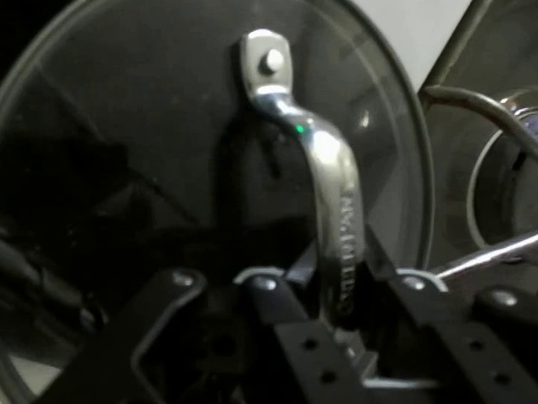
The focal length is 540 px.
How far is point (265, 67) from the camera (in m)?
0.152
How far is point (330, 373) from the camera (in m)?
0.089
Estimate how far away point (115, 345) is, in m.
0.102
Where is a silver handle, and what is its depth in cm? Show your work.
Position in the image: (263, 60)
Edge pixels: (266, 30), (355, 276)
Apparent size = √((355 - 266)² + (276 - 30)²) = 262 px
Real size ≈ 7.2 cm
Depth = focal length × real size / apparent size = 540 × 7.2 / 262 = 14.8 cm
